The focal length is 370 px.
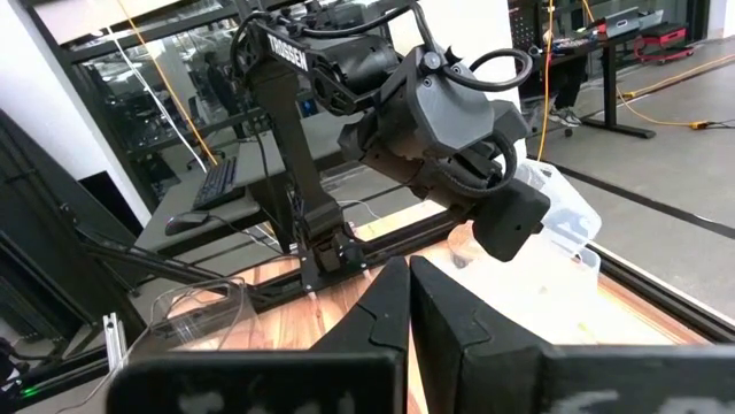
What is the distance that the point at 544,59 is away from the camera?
2301 mm

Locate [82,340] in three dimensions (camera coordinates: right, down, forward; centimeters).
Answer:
(-209.9, 95.7, 259.1)

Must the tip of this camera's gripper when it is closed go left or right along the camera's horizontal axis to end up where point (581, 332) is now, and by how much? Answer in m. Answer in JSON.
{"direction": "right", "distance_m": 0.247}

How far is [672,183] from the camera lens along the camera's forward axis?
85.67 inches

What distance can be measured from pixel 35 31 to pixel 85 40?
0.31 metres

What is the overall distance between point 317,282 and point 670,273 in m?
1.69

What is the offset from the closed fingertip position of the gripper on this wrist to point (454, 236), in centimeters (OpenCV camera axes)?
(13.0, 3.5, 55.8)

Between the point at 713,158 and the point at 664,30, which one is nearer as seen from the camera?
the point at 713,158

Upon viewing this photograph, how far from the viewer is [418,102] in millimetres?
268

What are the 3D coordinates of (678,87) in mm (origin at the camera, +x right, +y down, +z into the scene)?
(2867, -1125, 3458)

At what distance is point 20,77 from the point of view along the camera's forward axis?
9.158 ft

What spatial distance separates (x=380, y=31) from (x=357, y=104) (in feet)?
0.30

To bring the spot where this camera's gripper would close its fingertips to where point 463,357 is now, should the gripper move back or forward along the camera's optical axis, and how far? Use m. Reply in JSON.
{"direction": "back", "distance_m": 0.051}

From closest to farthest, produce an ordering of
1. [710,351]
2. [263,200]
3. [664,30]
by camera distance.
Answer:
[710,351]
[263,200]
[664,30]

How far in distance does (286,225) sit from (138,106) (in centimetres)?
319.4

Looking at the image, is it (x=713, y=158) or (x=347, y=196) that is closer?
(x=713, y=158)

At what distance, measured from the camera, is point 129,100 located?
332.6 centimetres

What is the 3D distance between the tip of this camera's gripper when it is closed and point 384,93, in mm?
230

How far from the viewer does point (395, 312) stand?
0.07 meters

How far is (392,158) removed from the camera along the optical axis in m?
0.34

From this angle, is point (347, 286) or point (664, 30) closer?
point (347, 286)

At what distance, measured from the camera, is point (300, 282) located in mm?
713

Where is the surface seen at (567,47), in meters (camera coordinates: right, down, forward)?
(1.255, -1.040, 2.393)

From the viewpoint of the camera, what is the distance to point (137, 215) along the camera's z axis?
11.000 feet

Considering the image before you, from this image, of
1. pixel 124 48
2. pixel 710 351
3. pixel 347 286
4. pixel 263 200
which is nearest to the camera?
pixel 710 351

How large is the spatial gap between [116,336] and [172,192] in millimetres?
885

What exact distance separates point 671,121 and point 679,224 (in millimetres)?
1519
